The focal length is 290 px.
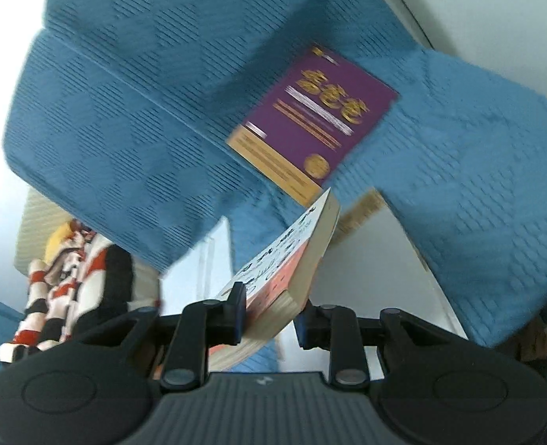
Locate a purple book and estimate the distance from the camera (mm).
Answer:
(316,125), 376 mm

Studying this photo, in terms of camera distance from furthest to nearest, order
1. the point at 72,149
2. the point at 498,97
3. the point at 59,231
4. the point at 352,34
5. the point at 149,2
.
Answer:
1. the point at 59,231
2. the point at 72,149
3. the point at 352,34
4. the point at 149,2
5. the point at 498,97

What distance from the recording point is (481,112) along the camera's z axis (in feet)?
0.784

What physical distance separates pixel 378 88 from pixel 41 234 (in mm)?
2041

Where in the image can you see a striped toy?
(67,286)

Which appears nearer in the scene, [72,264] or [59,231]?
[72,264]

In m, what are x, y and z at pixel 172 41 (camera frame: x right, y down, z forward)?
(-0.136, -0.248, 0.329)

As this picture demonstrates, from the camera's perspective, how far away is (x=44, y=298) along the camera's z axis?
3.663 ft

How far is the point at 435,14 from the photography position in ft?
1.051

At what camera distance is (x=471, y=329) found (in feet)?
0.577

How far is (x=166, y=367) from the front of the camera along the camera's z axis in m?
0.059

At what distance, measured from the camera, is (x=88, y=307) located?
0.517m

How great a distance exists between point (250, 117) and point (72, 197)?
1.301 feet

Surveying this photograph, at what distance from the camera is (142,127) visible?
1.390 ft

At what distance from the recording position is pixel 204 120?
39.6cm

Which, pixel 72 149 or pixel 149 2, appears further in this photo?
pixel 72 149

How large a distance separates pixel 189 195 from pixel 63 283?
718mm

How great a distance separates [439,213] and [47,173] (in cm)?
64.8

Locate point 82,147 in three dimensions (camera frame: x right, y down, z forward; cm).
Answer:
(-34.2, -13.8, 43.5)
